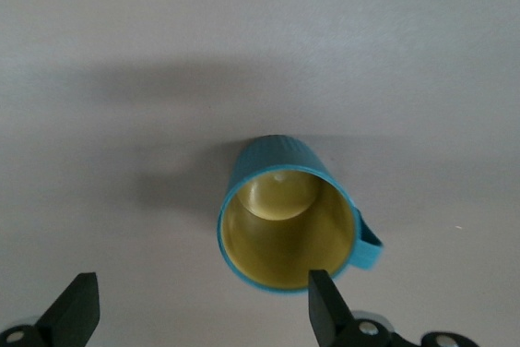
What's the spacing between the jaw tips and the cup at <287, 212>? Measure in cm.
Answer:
15 cm
